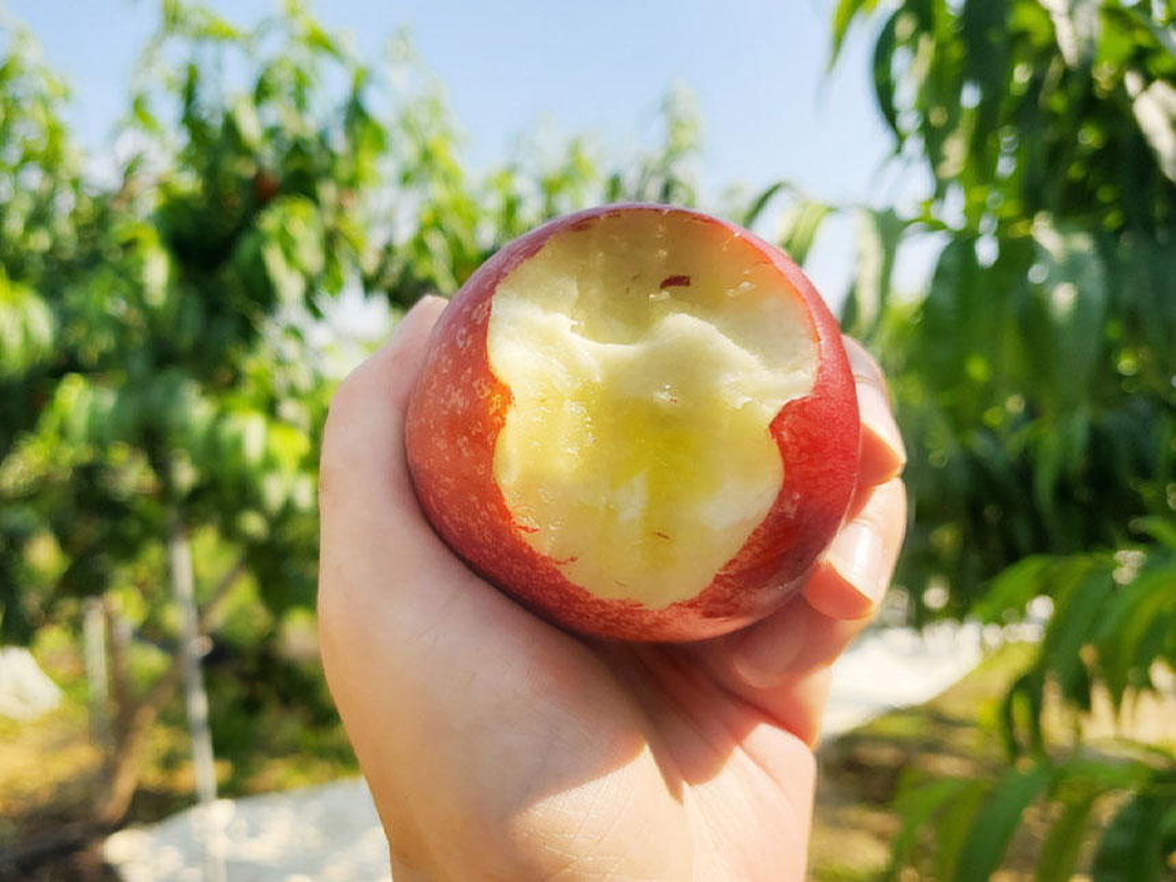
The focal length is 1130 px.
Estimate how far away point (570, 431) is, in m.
0.17
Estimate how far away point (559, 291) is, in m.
0.18
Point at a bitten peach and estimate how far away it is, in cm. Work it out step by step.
Pixel: (636, 423)
Edges: (423, 373), (853, 476)
Span in the image = √((853 − 423)² + (476 − 373)²) = 442 px
Actual span ≈ 6.9 cm
Depth = focal length × actual span ÷ span in the image = 1130 × 6.9 ÷ 442 = 17.6 cm
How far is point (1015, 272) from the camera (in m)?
0.24
